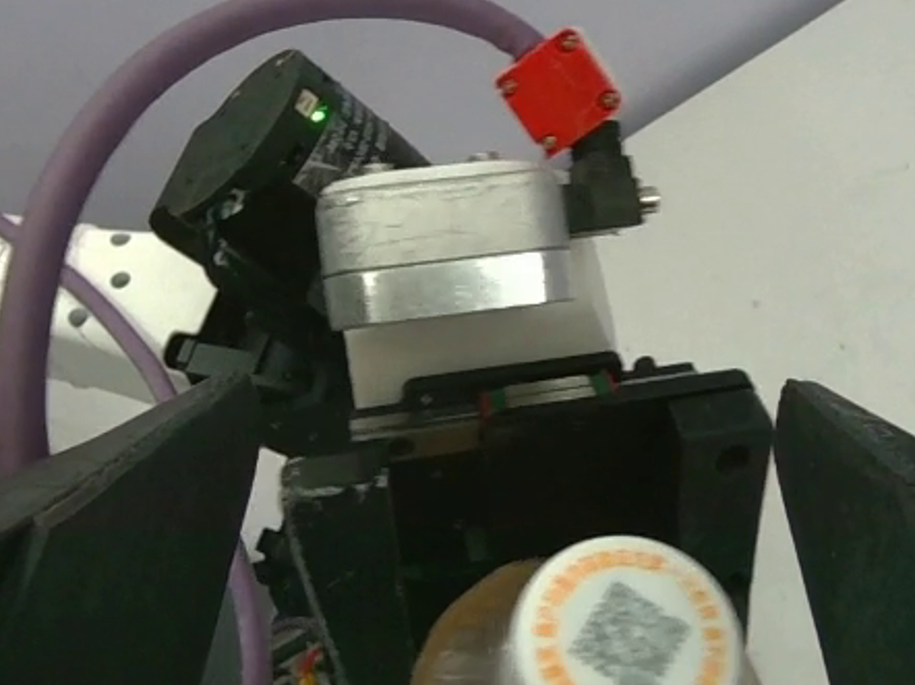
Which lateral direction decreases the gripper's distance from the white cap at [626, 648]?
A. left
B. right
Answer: B
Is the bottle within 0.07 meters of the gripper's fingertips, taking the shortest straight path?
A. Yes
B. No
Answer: A
